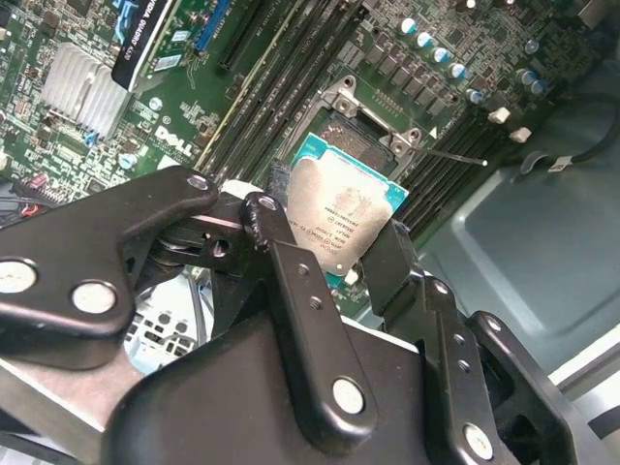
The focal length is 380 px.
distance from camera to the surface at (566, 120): 237 millimetres
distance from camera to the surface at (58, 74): 229 millimetres
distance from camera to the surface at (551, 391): 95 millimetres
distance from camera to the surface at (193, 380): 58 millimetres
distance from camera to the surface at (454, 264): 256 millimetres
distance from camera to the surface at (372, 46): 230 millimetres
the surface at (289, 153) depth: 263 millimetres
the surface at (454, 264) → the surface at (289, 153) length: 135 millimetres
